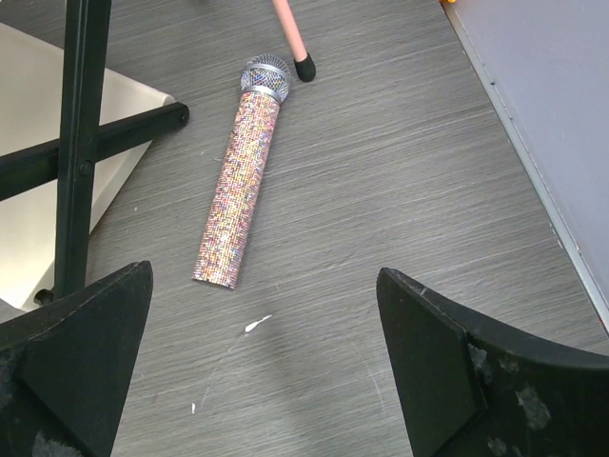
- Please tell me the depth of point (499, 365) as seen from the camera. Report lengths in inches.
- 2.9 in.
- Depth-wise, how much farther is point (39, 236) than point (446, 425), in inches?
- 10.1 in.
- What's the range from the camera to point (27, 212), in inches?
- 14.1 in.
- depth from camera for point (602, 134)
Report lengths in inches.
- 14.7 in.
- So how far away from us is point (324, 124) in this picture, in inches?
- 16.7 in.
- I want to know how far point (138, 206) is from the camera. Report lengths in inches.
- 15.5 in.
